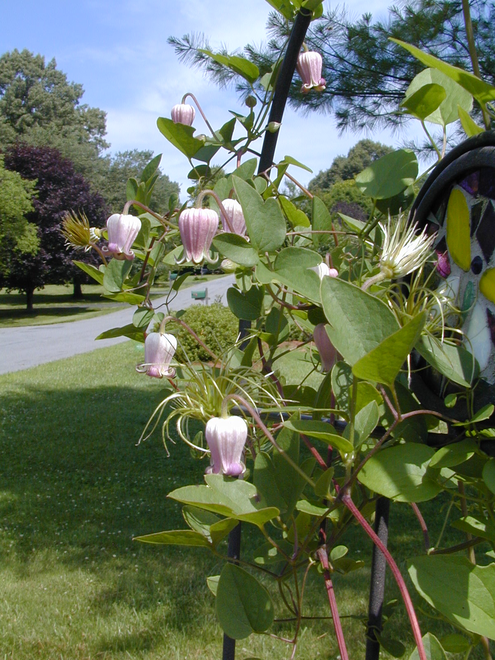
**What's the camera depth reading for the drooping flower stem seen at (268, 435) in millimeters? Tell me briefly.**
Approximately 394 millimeters.

**camera to the pink bell-shaped flower seen at (226, 445) distance pls
[millimeters] Tell me briefly.**
Roughly 428 millimeters.

**From this vantage point, how far off is the green leaf seen at (226, 500) in millimeters? Answer in a sentence.**
The camera is 396 millimeters from the green leaf seen at (226, 500).

**How far is it from the pink bell-shaped flower seen at (226, 445) over to the green leaf seen at (226, 500) in millimeters? Tell me briefly.**
Straight line: 38 millimeters.

**How far away does the point at (413, 243) sit from the point where this was shot in millimeters? Answer in a sentence.**
I'd say 438 millimeters.

**Camera-wise, the point at (484, 308) or the point at (205, 252), which is closer? Answer in a sentence.**
That's the point at (484, 308).

**How far does the point at (401, 264) lie from the point of view of this shot in millimeters? Tell me briefly.**
Roughly 438 millimeters from the viewpoint.

**Could you work out the distance between the point at (205, 252) and the drooping flower stem seen at (268, 435) in millimeters? Tell me briefly.**
Estimated: 154 millimeters.

